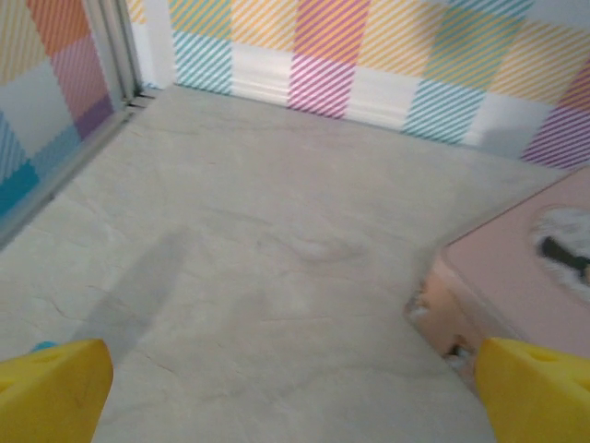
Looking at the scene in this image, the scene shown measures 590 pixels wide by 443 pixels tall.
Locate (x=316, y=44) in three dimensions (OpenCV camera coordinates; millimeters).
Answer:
(36, -236, 478)

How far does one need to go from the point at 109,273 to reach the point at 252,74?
34.8cm

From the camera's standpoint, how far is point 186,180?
0.42 metres

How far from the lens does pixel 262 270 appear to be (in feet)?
1.13

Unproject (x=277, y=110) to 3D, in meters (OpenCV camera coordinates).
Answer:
(-0.019, -0.166, 0.534)

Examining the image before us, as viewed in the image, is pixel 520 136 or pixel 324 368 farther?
pixel 520 136

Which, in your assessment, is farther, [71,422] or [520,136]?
[520,136]

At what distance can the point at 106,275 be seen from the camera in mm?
324

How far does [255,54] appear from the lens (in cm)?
50.5

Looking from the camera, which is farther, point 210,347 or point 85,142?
point 85,142

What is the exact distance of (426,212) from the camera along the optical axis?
1.376 feet

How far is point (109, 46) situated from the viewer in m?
0.51

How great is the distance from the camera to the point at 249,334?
0.30m

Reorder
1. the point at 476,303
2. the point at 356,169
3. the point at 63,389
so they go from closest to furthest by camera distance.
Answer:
1. the point at 63,389
2. the point at 476,303
3. the point at 356,169

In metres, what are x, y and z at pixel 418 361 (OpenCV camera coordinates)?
(0.107, 0.115, 0.298)

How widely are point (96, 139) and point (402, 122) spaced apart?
1.410 ft

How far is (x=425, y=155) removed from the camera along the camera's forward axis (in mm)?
494

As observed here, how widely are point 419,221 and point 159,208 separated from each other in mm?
288

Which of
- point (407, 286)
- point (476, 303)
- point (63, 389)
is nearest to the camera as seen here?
point (63, 389)

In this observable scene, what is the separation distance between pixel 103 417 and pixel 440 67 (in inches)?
20.20

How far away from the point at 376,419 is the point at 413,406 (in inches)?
1.26

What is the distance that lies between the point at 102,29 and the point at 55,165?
0.648ft

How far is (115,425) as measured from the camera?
24.6 cm
